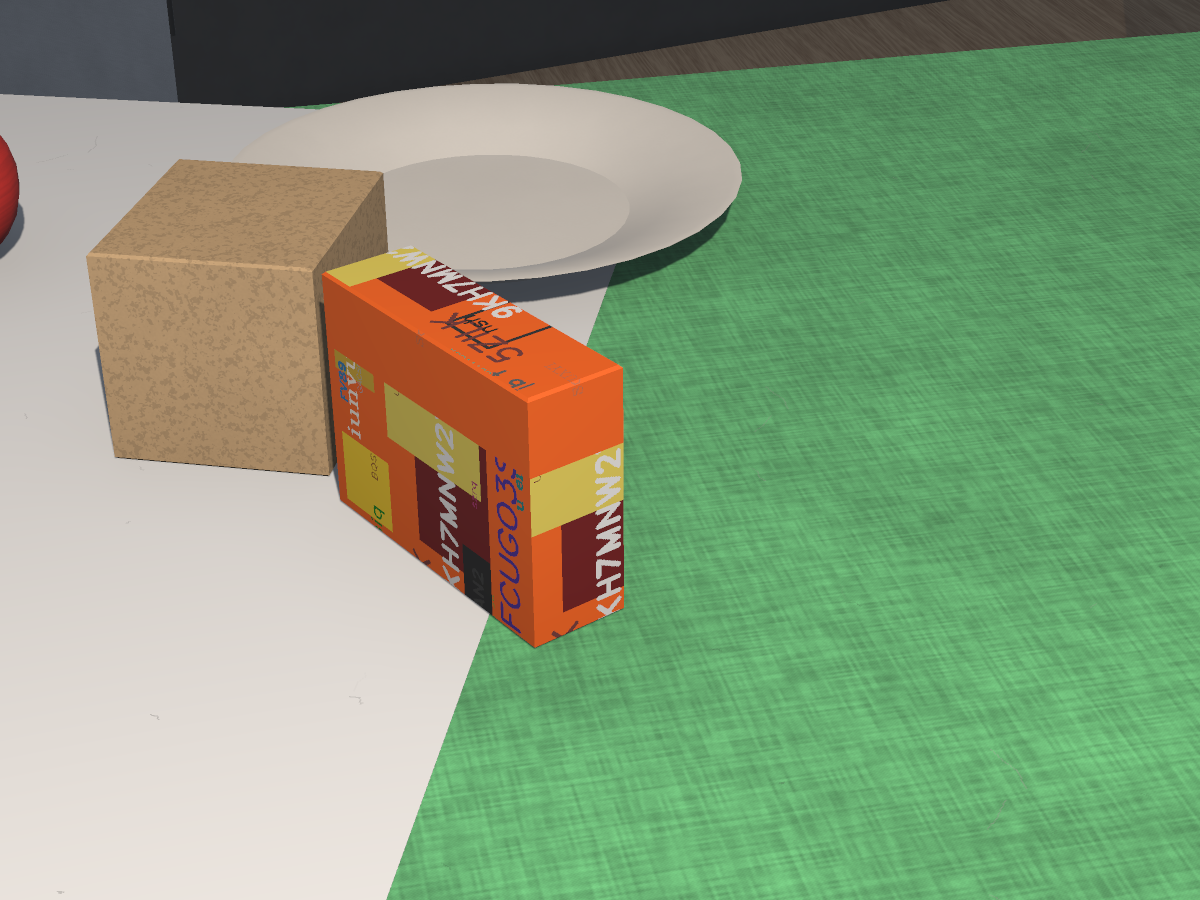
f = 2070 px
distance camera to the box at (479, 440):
51 centimetres.
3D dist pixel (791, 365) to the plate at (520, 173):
18 centimetres.
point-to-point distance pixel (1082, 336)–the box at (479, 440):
25 centimetres.
